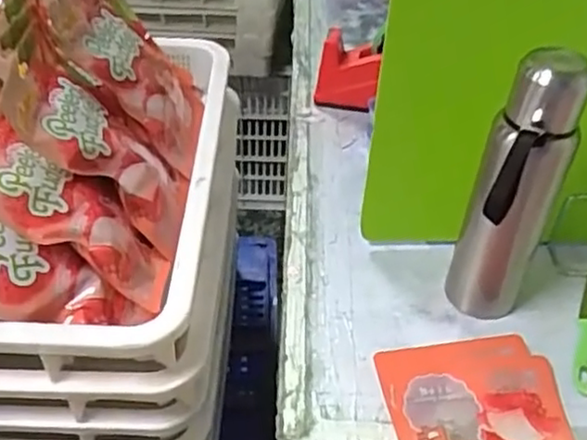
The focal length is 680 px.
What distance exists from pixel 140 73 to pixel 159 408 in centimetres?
33.9

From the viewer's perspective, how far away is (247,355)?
950 millimetres

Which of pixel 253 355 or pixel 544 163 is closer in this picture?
pixel 544 163

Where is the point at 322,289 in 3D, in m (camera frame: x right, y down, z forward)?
(0.032, 0.078, 0.755)

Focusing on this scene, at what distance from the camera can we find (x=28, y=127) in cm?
56.9

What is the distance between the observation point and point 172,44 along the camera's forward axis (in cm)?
85.8

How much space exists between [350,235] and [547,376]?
0.27m

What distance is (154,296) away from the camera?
568 millimetres

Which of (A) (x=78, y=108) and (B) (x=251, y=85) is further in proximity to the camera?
(B) (x=251, y=85)

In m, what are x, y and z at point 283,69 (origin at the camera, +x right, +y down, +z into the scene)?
(-0.023, -0.331, 1.525)

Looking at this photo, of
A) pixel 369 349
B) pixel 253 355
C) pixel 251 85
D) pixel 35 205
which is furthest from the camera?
pixel 251 85

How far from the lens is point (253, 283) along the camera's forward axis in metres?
1.06

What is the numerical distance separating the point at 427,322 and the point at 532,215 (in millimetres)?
152

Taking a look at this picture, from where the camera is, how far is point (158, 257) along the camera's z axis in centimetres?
61.9

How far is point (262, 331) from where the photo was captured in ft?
3.30

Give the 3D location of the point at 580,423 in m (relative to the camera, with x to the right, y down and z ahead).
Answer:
(0.268, 0.190, 0.628)

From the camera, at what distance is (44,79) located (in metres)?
0.61

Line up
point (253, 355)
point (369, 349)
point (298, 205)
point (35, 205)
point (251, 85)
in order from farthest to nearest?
point (251, 85) → point (253, 355) → point (298, 205) → point (369, 349) → point (35, 205)

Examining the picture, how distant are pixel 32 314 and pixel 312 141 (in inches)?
20.80

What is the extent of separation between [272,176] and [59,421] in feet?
3.85

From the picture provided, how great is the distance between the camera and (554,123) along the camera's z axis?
57.8 cm

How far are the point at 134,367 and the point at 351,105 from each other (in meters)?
0.57

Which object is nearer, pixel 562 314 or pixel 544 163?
pixel 544 163
